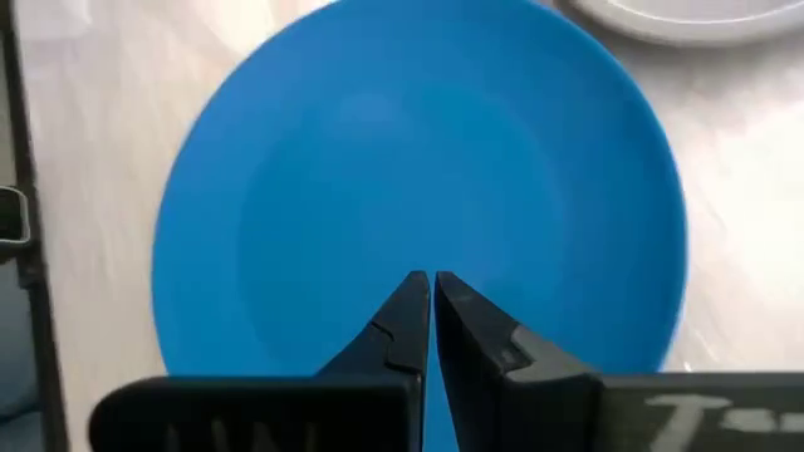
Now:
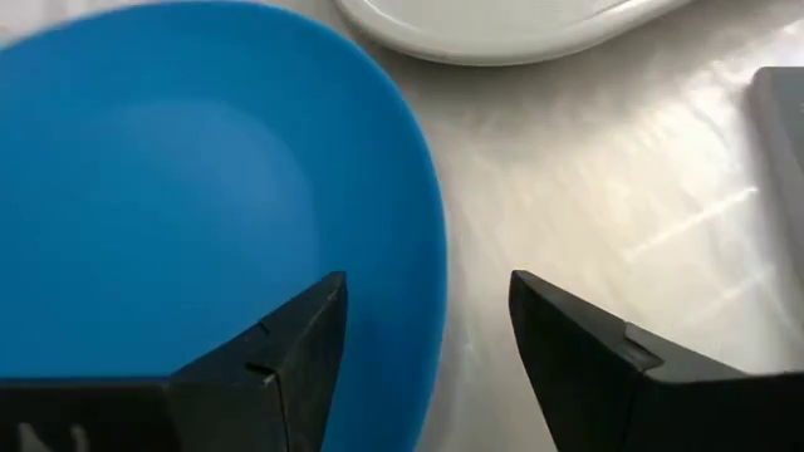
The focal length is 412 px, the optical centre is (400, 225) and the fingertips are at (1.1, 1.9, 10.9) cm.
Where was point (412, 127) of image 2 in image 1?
[653, 125]
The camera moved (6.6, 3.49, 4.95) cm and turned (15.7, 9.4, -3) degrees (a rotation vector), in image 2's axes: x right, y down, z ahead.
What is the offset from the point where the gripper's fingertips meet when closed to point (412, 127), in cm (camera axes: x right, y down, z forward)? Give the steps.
In image 1: (653, 125)
Lens distortion: small
With the camera's turn undone = (653, 125) rotated by (-15.7, -9.4, 3) degrees = (565, 254)
Disparity in x = 565 - 412 = 153 px
Pixels from centre = 565 - 400 = 165 px
Depth = (focal length * move right - pixels from centre * move ahead) / disparity = (412 * 6.6 - 165 * 4.95) / 153 = (2719.2 - 816.75) / 153 = 1902.45 / 153 = 12.4 cm
Right of the camera = (x - centre x) * depth / focal length = (412 - 400) * 12.4 / 412 = 0.4 cm
Down from the camera = (y - centre y) * depth / focal length = (127 - 225) * 12.4 / 412 = -2.9 cm
From the fingertips = (right, down, depth) - fingertips = (0.4, -2.9, 12.4) - (1.1, 1.9, 10.9) = (-0.7, -4.8, 1.5) cm
Would the fingertips close on that exact spot? no
